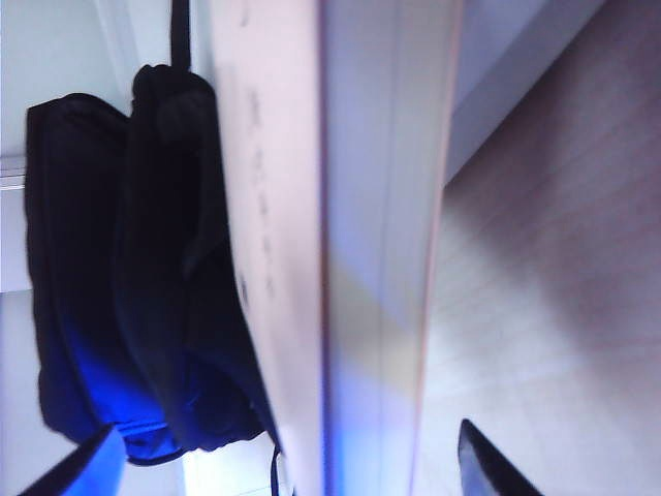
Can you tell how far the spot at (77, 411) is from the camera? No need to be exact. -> About 33 centimetres
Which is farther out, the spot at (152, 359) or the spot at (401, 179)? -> The spot at (152, 359)
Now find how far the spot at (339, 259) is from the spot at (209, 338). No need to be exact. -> About 22 centimetres
